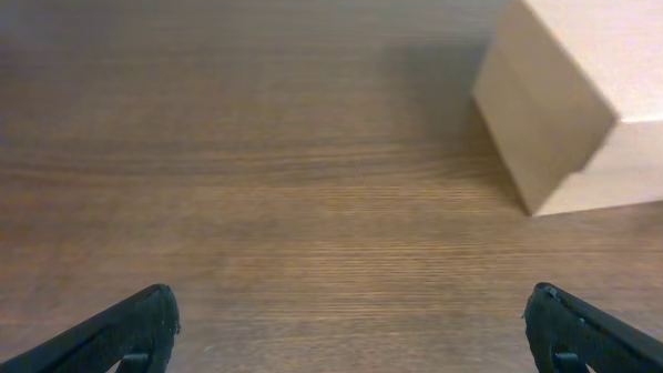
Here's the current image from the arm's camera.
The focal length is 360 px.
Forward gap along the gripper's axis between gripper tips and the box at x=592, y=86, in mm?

Approximately 123 millimeters.

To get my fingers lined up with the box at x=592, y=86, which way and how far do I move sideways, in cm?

Just about 12.8 centimeters right.

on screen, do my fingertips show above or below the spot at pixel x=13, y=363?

In the image, the fingertips are above the spot at pixel x=13, y=363.

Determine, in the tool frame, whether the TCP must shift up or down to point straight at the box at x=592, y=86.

It's up in the gripper's frame.

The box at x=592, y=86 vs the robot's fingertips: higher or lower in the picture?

The box at x=592, y=86 is higher in the picture.

